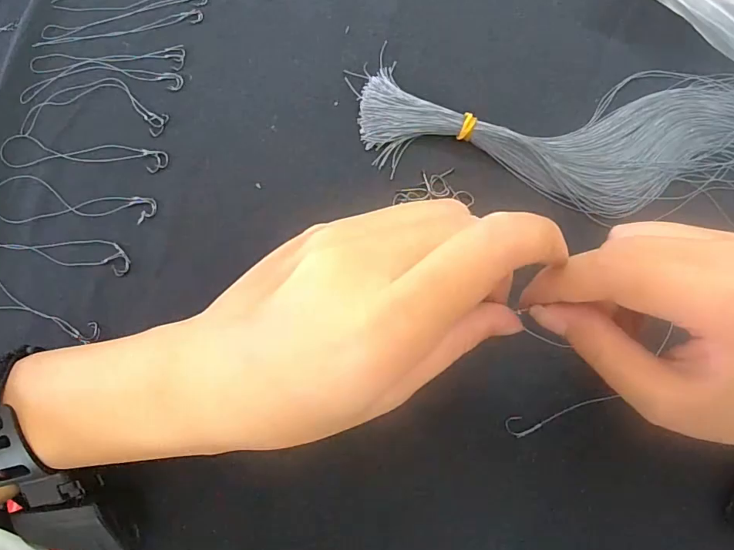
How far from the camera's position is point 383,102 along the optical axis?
0.721 feet

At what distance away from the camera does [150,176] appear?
0.22m

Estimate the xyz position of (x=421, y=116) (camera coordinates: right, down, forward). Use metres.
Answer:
(0.025, -0.075, 0.216)

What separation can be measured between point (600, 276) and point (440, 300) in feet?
0.19

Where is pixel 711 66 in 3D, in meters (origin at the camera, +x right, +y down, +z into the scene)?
(0.228, -0.138, 0.232)

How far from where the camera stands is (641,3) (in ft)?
0.80

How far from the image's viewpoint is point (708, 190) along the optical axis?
21.7 cm

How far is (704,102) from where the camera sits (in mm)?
224

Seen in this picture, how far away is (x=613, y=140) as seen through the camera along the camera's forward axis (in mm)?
220

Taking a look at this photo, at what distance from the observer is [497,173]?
8.65 inches

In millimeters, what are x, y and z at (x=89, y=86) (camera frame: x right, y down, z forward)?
(-171, -103, 230)

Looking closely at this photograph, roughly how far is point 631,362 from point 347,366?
0.09 metres

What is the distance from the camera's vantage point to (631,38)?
0.777 feet

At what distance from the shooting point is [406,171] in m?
0.22
